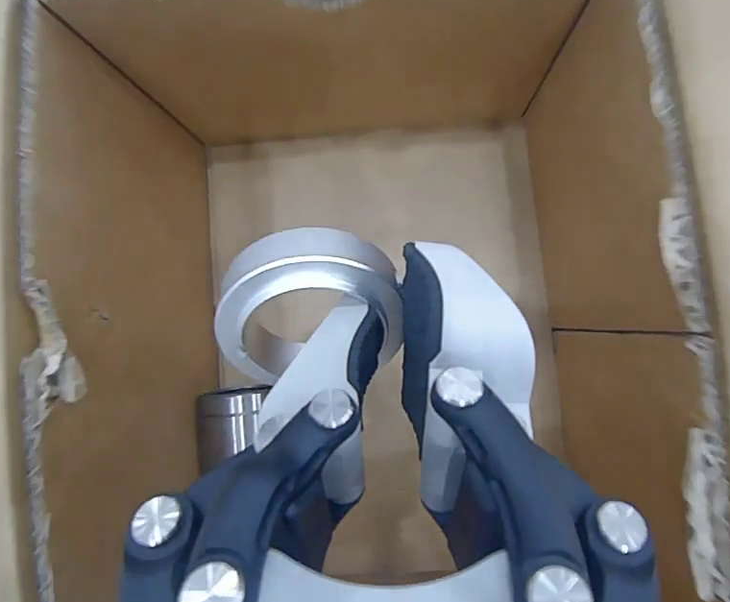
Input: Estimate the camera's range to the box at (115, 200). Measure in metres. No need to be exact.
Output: 0.21
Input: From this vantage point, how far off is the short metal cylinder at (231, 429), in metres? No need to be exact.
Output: 0.26
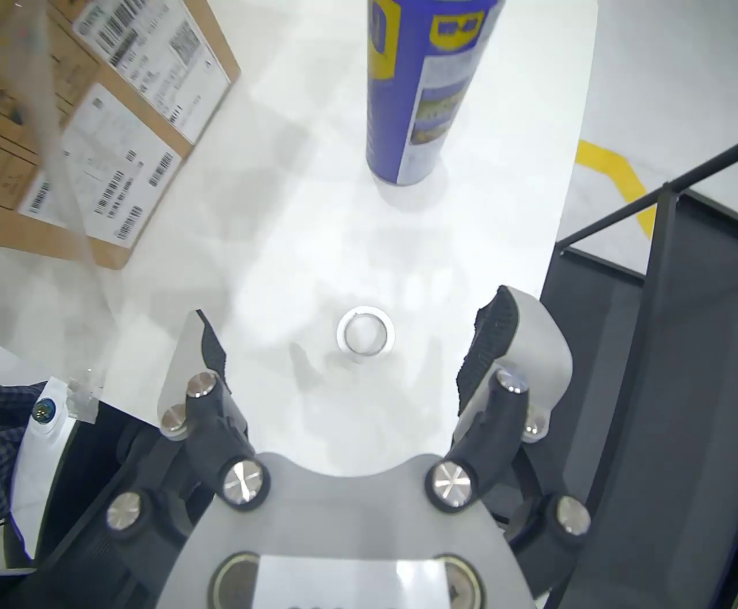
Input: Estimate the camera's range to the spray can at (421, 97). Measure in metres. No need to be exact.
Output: 0.15
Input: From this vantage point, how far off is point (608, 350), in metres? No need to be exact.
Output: 0.72
